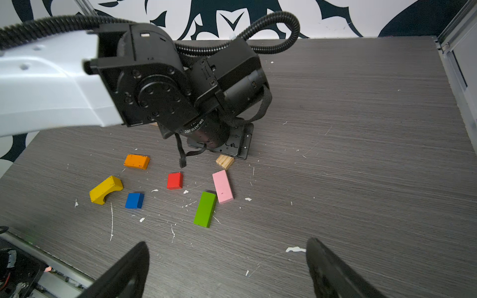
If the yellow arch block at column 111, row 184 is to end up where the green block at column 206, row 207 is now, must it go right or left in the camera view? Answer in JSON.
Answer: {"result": "right"}
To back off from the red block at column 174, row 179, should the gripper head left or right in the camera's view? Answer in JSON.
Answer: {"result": "right"}
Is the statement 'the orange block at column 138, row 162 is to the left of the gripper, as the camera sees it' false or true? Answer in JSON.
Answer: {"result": "true"}
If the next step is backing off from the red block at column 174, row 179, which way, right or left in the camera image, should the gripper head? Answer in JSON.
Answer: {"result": "right"}
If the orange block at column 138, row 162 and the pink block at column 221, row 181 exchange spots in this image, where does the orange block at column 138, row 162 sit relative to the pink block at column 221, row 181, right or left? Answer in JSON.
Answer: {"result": "right"}
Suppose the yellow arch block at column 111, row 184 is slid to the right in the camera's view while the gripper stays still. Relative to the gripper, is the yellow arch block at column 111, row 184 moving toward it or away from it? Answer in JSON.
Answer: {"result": "toward it"}
